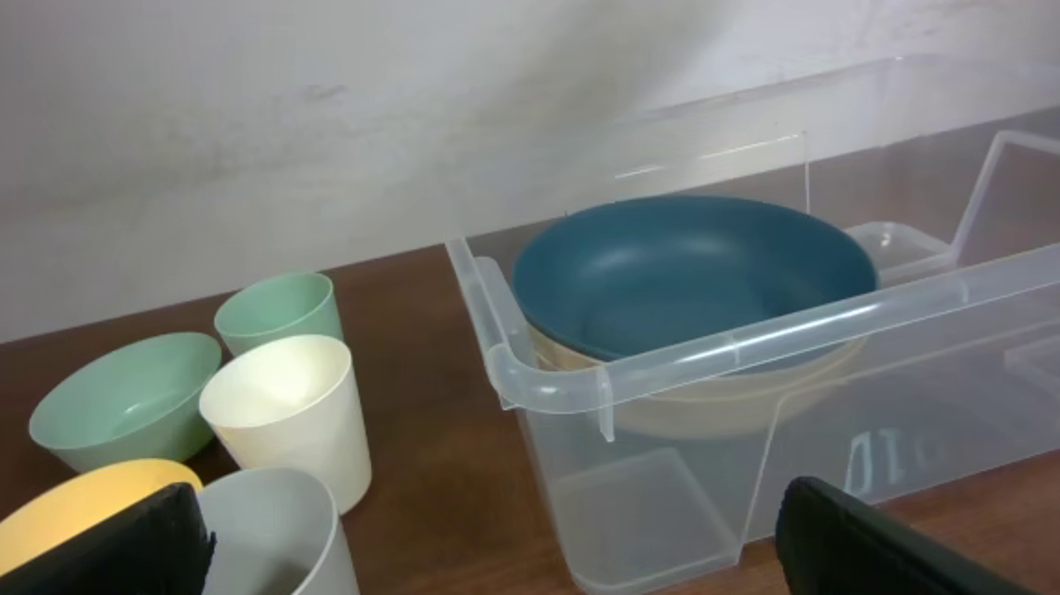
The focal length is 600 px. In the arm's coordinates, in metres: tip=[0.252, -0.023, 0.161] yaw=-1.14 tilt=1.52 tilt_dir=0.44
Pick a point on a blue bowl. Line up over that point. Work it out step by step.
Blue bowl: at (650, 272)
Going straight down, the gripper lands: below the picture
Offset right in the picture ≈ 0.091 m
Offset up in the picture ≈ 0.319 m
Picture right, in the arm's axes = (cos(yaw), sin(yaw)) = (cos(-1.14), sin(-1.14)) = (0.418, -0.909)
Picture up, in the arm's axes = (-sin(yaw), cos(yaw)) = (0.909, 0.418)
Move = offset right · picture right + offset up · picture up = 0.091 · (0.418, -0.909) + 0.319 · (0.909, 0.418) = (0.328, 0.051) m
Goal = tip + move = (0.252, -0.023) + (0.328, 0.051) = (0.580, 0.028) m
Distance to move = √(0.328² + 0.051²) = 0.332 m
Lined up already (within 0.02 m)? 0.332 ≥ 0.02, so no
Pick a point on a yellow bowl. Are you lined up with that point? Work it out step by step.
Yellow bowl: at (80, 503)
Going straight down, the gripper lands: below the picture
Offset right in the picture ≈ -0.244 m
Offset up in the picture ≈ 0.155 m
Picture right, in the arm's axes = (cos(yaw), sin(yaw)) = (cos(-1.14), sin(-1.14)) = (0.418, -0.909)
Picture up, in the arm's axes = (-sin(yaw), cos(yaw)) = (0.909, 0.418)
Move = offset right · picture right + offset up · picture up = -0.244 · (0.418, -0.909) + 0.155 · (0.909, 0.418) = (0.039, 0.287) m
Goal = tip + move = (0.252, -0.023) + (0.039, 0.287) = (0.291, 0.264) m
Distance to move = √(0.039² + 0.287²) = 0.290 m
Lined up (within 0.02 m)? 0.290 ≥ 0.02, so no
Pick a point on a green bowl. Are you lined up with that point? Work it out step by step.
Green bowl: at (117, 416)
Going straight down, the gripper lands: below the picture
Offset right in the picture ≈ -0.307 m
Offset up in the picture ≈ 0.271 m
Picture right, in the arm's axes = (cos(yaw), sin(yaw)) = (cos(-1.14), sin(-1.14)) = (0.418, -0.909)
Picture up, in the arm's axes = (-sin(yaw), cos(yaw)) = (0.909, 0.418)
Move = offset right · picture right + offset up · picture up = -0.307 · (0.418, -0.909) + 0.271 · (0.909, 0.418) = (0.118, 0.392) m
Goal = tip + move = (0.252, -0.023) + (0.118, 0.392) = (0.370, 0.369) m
Distance to move = √(0.118² + 0.392²) = 0.409 m
Lined up (within 0.02 m)? 0.409 ≥ 0.02, so no
